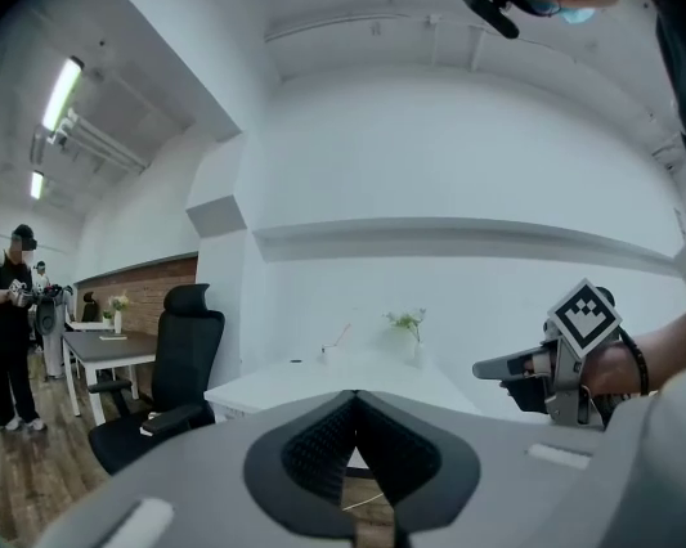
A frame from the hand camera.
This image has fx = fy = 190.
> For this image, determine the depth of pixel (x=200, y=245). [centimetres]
roughly 111.3 centimetres
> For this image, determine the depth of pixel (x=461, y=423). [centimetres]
roughly 5.6 centimetres
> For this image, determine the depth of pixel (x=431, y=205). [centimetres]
roughly 87.0 centimetres
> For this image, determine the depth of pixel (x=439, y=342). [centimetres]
roughly 88.5 centimetres
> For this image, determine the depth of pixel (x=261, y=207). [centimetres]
roughly 107.9 centimetres
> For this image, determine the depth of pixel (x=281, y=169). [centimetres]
roughly 111.2 centimetres
